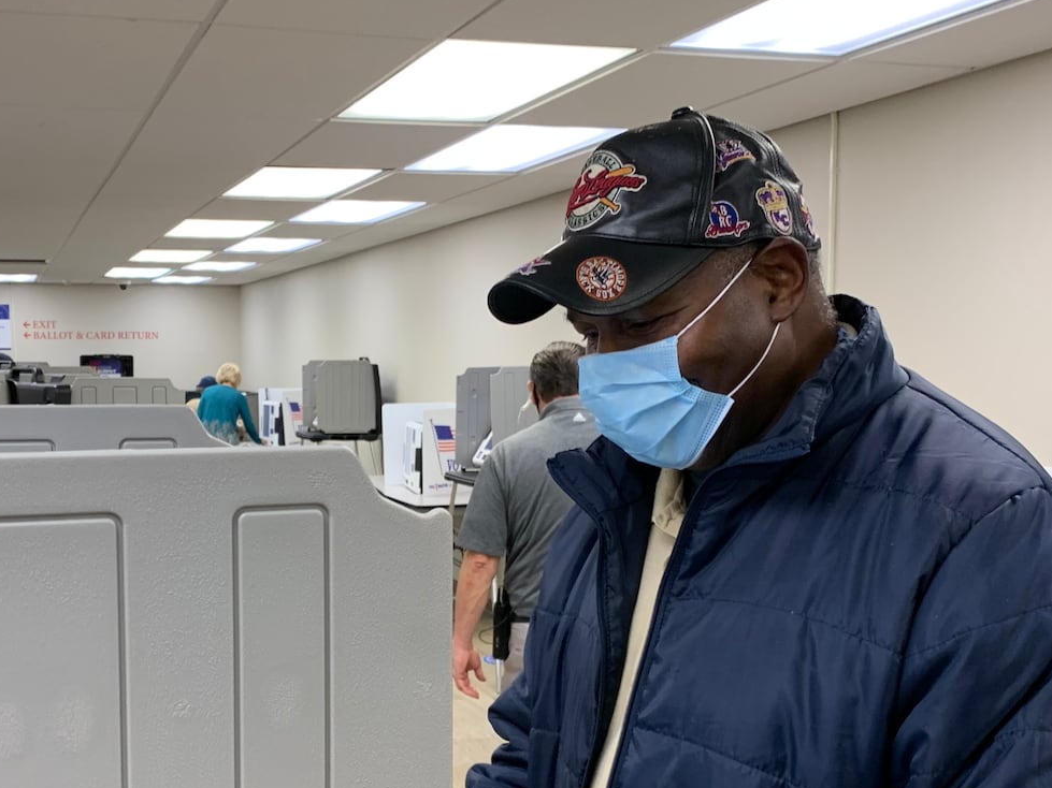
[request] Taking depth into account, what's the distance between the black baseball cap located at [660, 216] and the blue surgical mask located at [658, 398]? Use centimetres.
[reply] 15.9 centimetres
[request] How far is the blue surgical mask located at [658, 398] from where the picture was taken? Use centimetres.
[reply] 122.8 centimetres
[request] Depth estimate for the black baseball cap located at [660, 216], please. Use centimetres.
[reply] 114.6 centimetres
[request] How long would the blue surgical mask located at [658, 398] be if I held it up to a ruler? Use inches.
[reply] 6.6 inches
